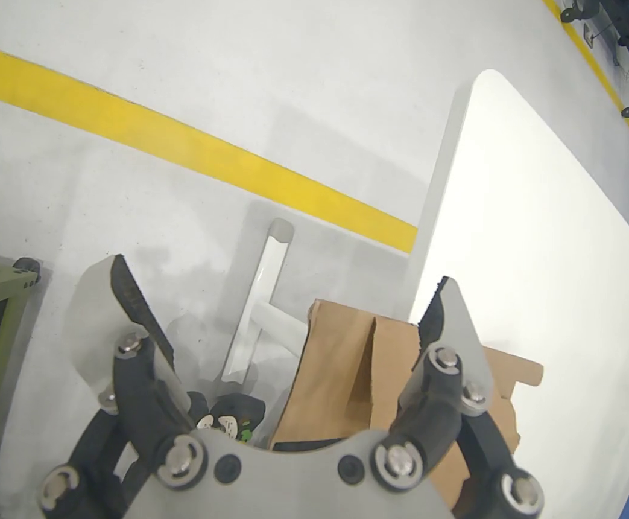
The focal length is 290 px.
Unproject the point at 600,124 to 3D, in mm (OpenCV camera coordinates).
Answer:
(1765, -829, 1760)

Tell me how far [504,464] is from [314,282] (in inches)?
31.16

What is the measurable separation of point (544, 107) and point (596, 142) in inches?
25.38

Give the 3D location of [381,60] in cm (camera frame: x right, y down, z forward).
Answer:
(21.7, -64.3, 94.0)

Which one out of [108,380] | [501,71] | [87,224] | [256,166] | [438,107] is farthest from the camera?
[501,71]

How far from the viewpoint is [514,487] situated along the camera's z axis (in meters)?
0.063

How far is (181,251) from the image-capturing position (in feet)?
2.235

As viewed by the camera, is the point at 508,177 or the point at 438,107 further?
the point at 438,107

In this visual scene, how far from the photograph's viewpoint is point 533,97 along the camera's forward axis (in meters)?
1.374

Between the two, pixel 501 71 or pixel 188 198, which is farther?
pixel 501 71

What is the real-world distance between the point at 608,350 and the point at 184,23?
103.2cm

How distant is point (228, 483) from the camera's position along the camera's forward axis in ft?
0.170

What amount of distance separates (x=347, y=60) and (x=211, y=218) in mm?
642

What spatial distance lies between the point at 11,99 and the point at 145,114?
0.860 feet

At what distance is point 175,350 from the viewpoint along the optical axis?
683 mm

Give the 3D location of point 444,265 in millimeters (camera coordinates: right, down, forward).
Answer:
(88, 4, 202)

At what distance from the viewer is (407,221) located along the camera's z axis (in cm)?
102.3

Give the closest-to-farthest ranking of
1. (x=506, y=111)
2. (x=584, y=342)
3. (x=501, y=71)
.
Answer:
1. (x=506, y=111)
2. (x=584, y=342)
3. (x=501, y=71)

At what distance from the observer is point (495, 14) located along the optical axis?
122.2 cm

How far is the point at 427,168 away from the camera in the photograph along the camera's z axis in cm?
105.9

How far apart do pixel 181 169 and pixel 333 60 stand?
1.843 feet

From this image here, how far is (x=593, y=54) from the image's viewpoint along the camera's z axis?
5.610 ft

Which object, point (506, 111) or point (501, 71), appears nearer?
point (506, 111)
